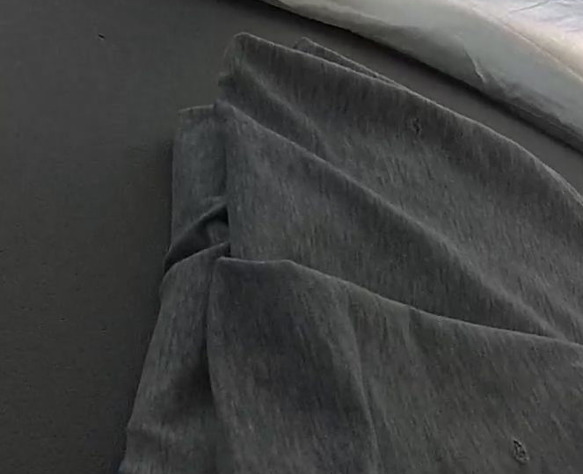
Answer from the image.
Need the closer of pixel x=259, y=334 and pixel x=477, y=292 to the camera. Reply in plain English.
Pixel x=259, y=334 is closer.
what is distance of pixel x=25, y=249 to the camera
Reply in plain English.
20.5 centimeters or so.
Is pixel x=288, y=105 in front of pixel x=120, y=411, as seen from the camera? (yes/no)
no
